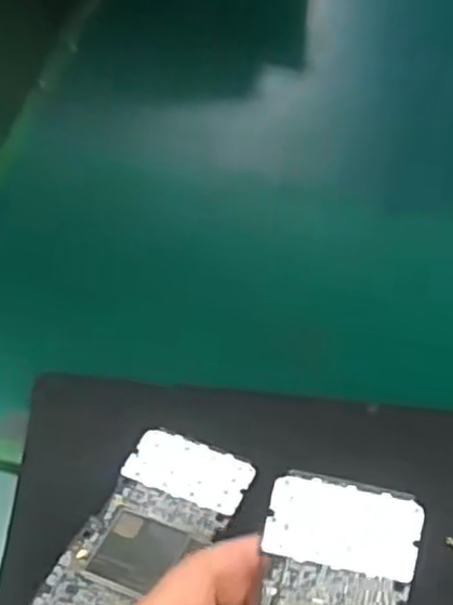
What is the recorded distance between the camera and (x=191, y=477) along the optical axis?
415 mm

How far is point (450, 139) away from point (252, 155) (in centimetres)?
18.3

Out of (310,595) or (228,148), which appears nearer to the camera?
(310,595)

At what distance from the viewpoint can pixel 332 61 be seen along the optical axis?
74.0 centimetres

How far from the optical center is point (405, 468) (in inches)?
16.14

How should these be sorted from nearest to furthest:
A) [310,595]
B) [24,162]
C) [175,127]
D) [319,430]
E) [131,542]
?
[310,595] < [131,542] < [319,430] < [24,162] < [175,127]

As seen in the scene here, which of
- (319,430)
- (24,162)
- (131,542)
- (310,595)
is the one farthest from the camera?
(24,162)

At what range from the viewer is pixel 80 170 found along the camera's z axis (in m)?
0.65

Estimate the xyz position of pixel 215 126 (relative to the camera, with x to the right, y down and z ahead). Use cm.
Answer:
(-0.6, -14.7, 71.3)

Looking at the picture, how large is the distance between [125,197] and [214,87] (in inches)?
5.07

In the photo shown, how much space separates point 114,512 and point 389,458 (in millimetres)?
151

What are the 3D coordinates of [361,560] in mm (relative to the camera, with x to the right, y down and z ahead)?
(56, 108, 310)

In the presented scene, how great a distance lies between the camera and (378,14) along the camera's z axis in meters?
0.74

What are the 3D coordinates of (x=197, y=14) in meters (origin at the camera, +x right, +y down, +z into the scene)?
(-0.020, -0.232, 0.704)

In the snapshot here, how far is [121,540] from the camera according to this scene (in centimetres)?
38.7

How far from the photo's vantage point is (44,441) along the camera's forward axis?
0.45 metres

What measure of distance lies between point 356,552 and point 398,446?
117 mm

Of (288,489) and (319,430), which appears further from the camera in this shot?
(319,430)

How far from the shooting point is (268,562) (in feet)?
1.03

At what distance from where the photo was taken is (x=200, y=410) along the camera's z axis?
1.456 ft

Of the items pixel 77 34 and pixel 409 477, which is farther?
pixel 77 34

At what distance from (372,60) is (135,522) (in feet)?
1.68

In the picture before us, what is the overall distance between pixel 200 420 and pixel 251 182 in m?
0.33
